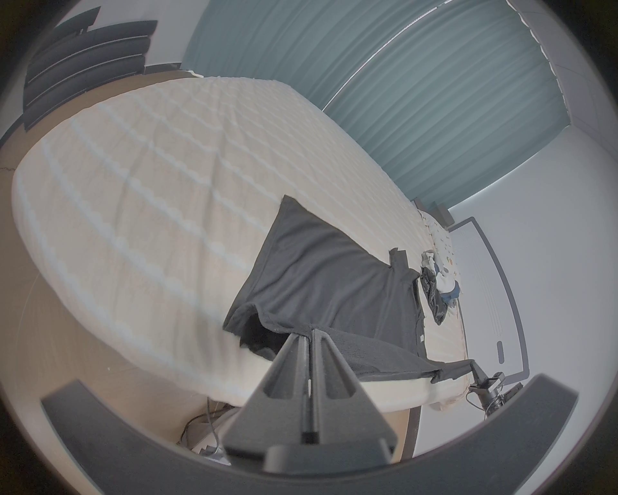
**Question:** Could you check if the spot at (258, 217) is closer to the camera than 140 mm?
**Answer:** no

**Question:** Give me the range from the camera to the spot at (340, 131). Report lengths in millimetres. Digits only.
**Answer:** 970

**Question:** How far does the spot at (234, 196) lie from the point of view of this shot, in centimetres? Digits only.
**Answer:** 26.3

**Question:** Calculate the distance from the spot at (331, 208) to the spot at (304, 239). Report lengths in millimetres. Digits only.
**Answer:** 163

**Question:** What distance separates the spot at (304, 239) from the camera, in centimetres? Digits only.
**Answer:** 30.7

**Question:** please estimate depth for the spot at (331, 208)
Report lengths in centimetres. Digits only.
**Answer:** 42.9

